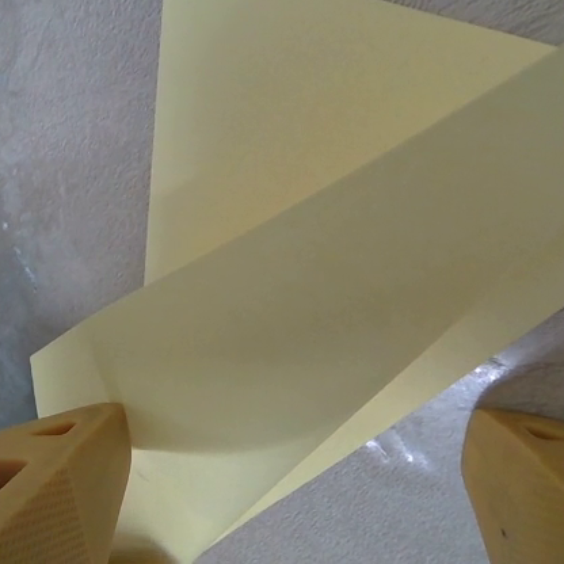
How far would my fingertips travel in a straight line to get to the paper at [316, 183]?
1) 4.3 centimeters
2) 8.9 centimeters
1
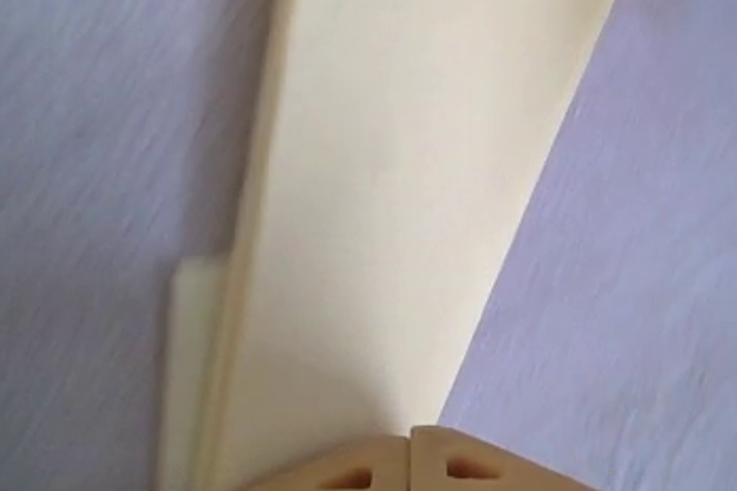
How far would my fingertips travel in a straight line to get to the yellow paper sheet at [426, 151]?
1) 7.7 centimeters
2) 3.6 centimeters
2
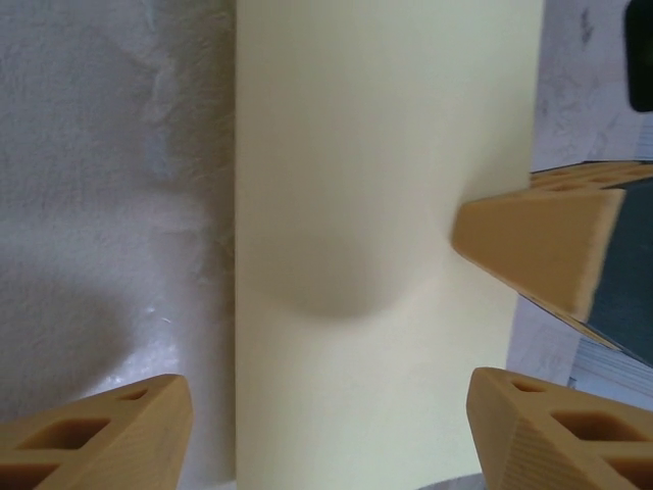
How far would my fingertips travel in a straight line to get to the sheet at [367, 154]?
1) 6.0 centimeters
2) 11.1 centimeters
1
